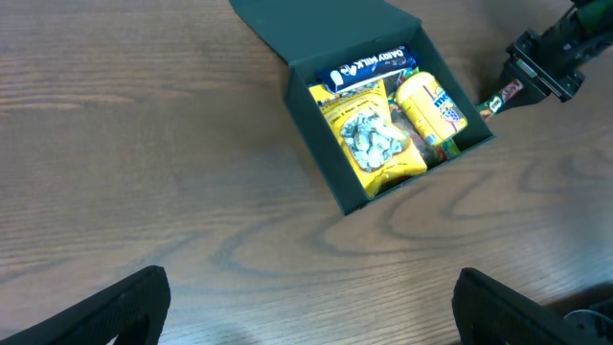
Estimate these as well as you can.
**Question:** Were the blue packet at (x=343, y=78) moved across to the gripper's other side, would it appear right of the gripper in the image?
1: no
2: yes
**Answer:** 1

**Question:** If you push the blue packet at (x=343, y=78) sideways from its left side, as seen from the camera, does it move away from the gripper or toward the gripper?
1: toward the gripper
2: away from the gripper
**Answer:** 2

